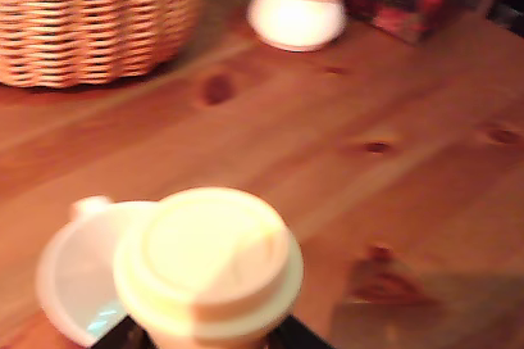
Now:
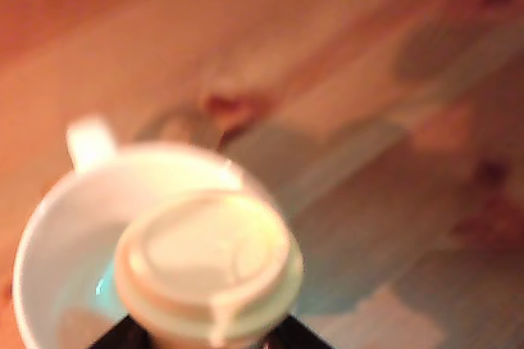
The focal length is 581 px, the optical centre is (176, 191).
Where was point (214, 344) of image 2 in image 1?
moved
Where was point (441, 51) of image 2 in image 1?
[338, 179]
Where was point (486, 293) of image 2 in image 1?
[383, 335]
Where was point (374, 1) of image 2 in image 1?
[289, 150]
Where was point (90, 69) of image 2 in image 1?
[86, 192]
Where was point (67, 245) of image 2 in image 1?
[71, 274]
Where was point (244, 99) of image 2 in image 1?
hidden
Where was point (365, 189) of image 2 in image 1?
hidden
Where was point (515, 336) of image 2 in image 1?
out of view
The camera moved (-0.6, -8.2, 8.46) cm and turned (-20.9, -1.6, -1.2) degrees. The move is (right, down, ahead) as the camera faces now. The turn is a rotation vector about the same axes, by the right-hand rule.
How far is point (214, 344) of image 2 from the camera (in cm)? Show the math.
In image 1: it moved, so can't triangulate
Estimated depth: about 9.4 cm
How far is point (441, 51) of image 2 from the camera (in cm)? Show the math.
In image 1: (338, 179)
Lens distortion: small
Corrected for the turn = (338, 179) rotated by (20.9, 1.6, 1.2) degrees = (372, -42)
Parallax in y = -42 - 51 = -93 px
Pixels from centre = -42 - 191 = -233 px
Depth = (focal length * move down - pixels from centre * move ahead) / parallax = (581 * (-8.2) - (-233) * 8.46) / (-93) = (-4764.2 - (-1971.18)) / (-93) = -2793.02 / (-93) = 30.0 cm
